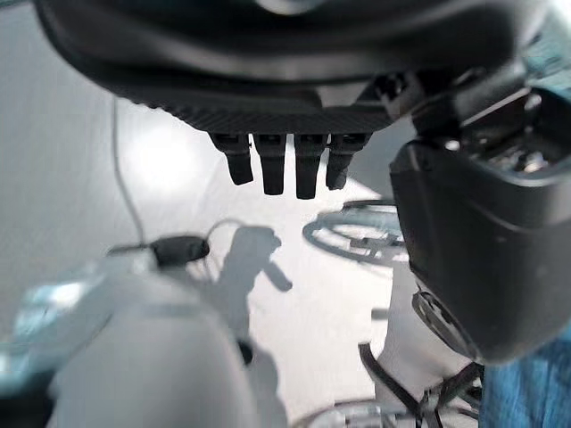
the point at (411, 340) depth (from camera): 76.9 cm
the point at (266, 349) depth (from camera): 62.3 cm
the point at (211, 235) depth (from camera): 58.5 cm
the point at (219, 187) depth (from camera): 59.3 cm
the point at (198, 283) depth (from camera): 57.5 cm
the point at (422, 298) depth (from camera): 10.2 cm
